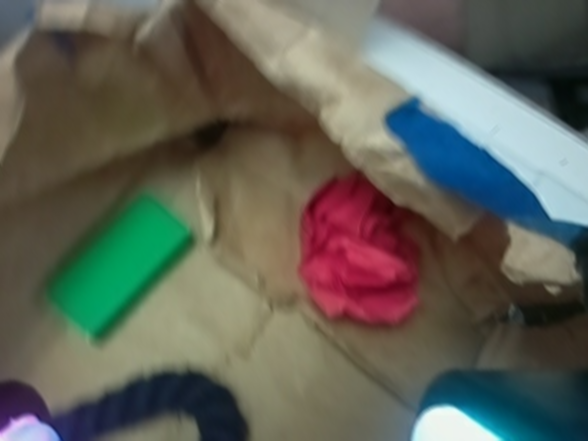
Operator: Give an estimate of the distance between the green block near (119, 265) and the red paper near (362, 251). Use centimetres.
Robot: 9.9
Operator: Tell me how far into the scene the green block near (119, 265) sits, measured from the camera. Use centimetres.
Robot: 19.1
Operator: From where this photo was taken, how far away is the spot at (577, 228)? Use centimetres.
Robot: 11.1
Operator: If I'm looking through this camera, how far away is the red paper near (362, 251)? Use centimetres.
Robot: 18.2
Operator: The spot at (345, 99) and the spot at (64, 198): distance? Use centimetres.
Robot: 13.1
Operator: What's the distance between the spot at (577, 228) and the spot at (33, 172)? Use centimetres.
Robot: 16.6
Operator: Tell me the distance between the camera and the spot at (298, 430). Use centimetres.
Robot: 19.0
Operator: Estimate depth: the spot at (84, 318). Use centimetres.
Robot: 18.1
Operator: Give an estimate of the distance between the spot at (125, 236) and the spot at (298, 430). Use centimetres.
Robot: 10.9
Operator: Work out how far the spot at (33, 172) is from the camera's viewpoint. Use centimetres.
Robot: 16.1
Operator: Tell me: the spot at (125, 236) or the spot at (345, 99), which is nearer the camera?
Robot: spot at (345, 99)
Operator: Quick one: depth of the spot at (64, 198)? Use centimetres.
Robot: 19.3
